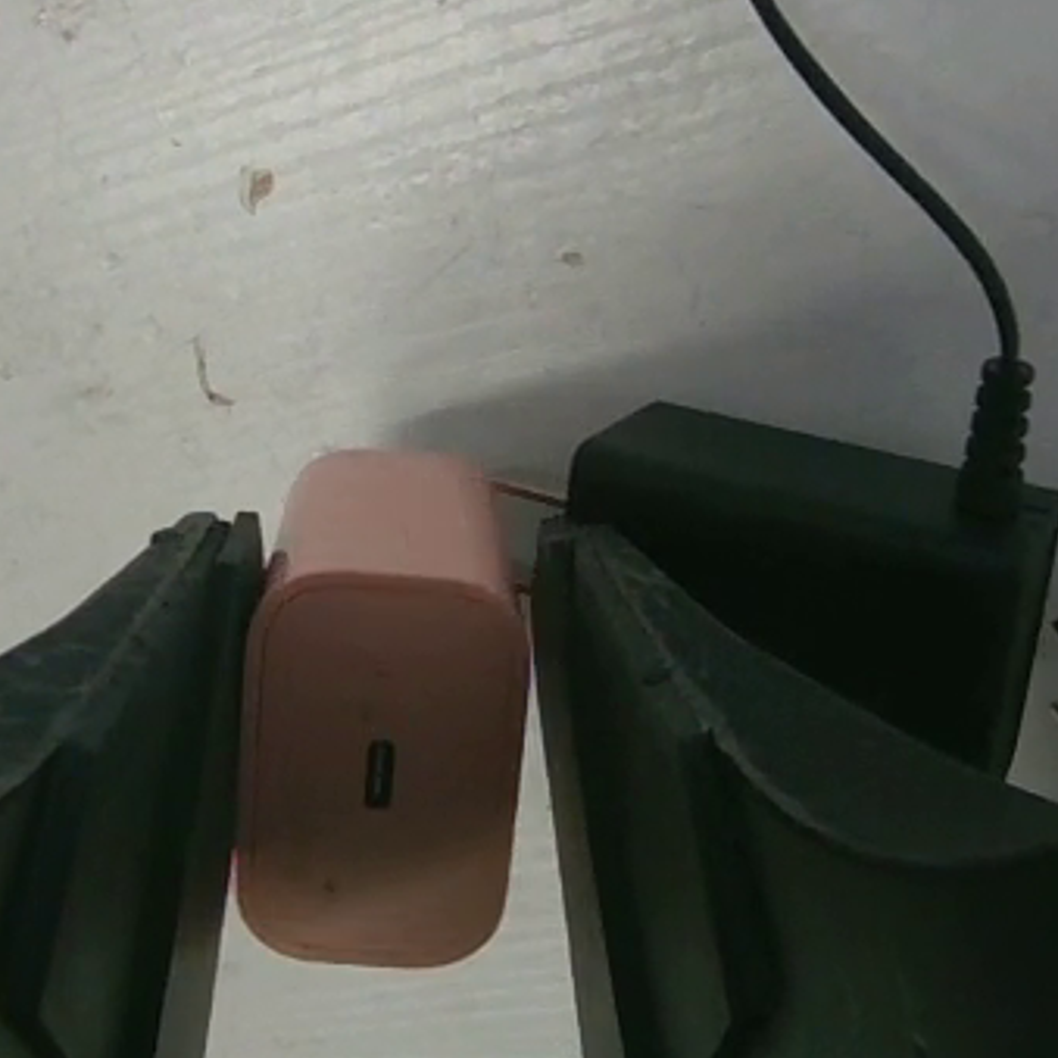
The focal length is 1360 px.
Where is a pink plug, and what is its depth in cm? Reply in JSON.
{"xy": [382, 706], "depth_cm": 12.7}
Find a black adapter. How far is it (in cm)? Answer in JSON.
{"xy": [813, 550], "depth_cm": 14.0}
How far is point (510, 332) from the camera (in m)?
0.175
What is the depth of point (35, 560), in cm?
20.7
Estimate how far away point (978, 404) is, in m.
0.155
